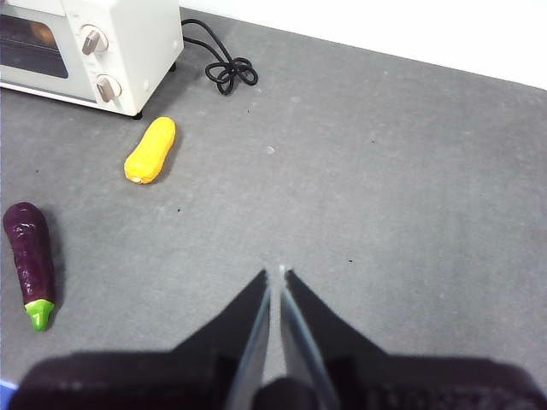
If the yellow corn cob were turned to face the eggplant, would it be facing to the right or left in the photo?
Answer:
left
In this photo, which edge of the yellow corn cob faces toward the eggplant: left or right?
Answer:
left
